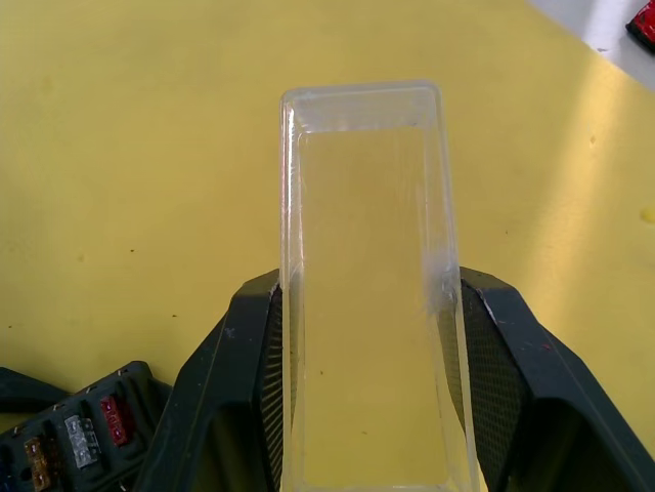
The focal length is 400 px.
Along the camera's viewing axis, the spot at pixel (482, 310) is 2.8 inches out.
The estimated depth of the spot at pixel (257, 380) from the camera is 2.4 inches.
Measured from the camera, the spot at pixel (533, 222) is 8.1 inches away.
